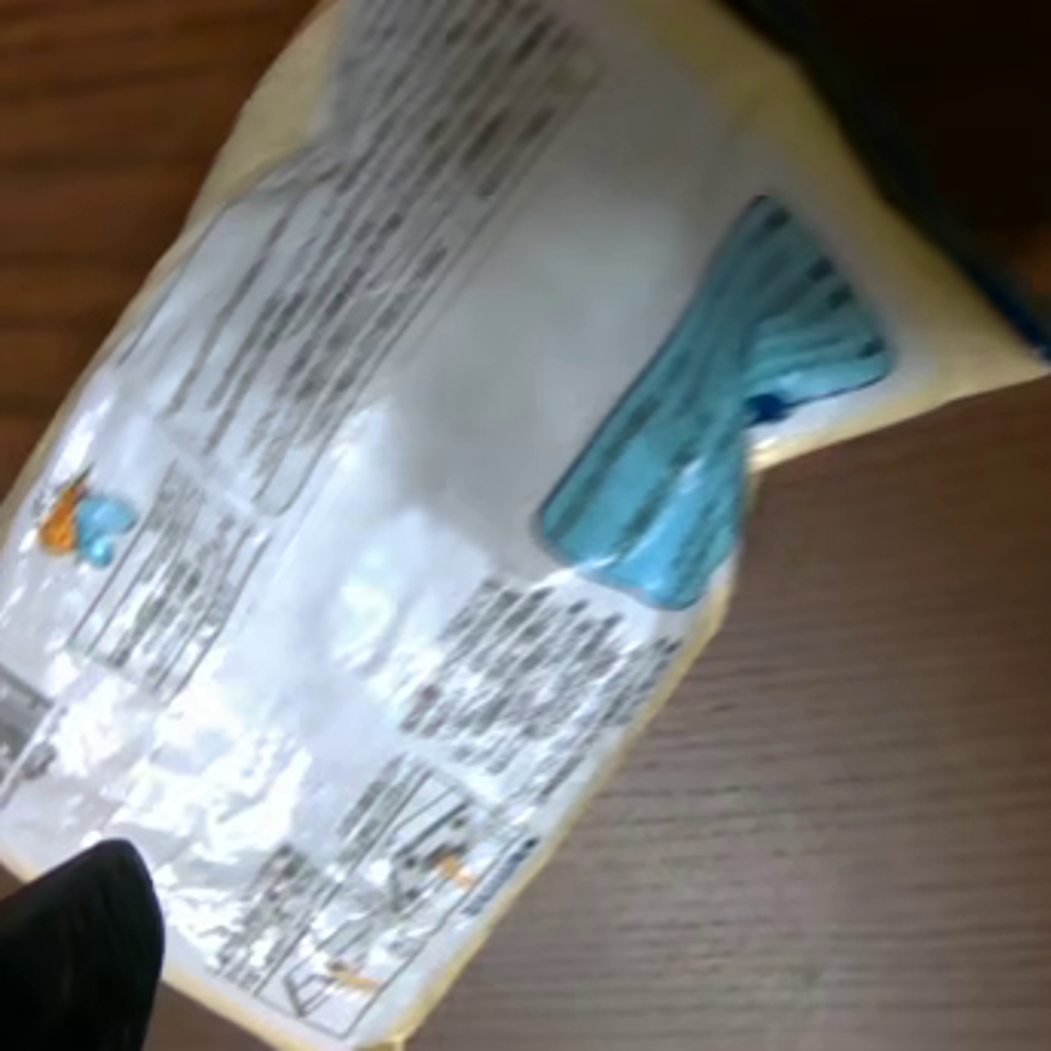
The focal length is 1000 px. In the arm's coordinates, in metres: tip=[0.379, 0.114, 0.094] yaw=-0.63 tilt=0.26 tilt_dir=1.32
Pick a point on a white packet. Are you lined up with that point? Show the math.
White packet: at (542, 288)
Spot straight below the gripper: (674, 685)
Offset right in the picture ≈ -0.019 m
Offset up in the picture ≈ 0.062 m
Picture right, in the arm's axes = (cos(yaw), sin(yaw)) = (cos(-0.63), sin(-0.63)) = (0.808, -0.589)
Picture up, in the arm's axes = (-sin(yaw), cos(yaw)) = (0.589, 0.808)
Move = offset right · picture right + offset up · picture up = -0.019 · (0.808, -0.589) + 0.062 · (0.589, 0.808) = (0.021, 0.061) m
Target = tip + move = (0.379, 0.114) + (0.021, 0.061) = (0.400, 0.175) m
Distance to move = √(0.021² + 0.061²) = 0.065 m
Lined up (within 0.02 m)? 0.065 ≥ 0.02, so no
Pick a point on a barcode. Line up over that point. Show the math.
Barcode: at (1, 707)
Spot straight below the gripper: (674, 685)
Offset right in the picture ≈ -0.116 m
Offset up in the picture ≈ -0.008 m
Picture right, in the arm's axes = (cos(yaw), sin(yaw)) = (cos(-0.63), sin(-0.63)) = (0.808, -0.589)
Picture up, in the arm's axes = (-sin(yaw), cos(yaw)) = (0.589, 0.808)
Move = offset right · picture right + offset up · picture up = -0.116 · (0.808, -0.589) + (-0.008) · (0.589, 0.808) = (-0.098, 0.062) m
Target = tip + move = (0.379, 0.114) + (-0.098, 0.062) = (0.281, 0.176) m
Distance to move = √((-0.098)² + 0.062²) = 0.116 m
Lined up to begin with (within 0.02 m)? 0.116 ≥ 0.02, so no
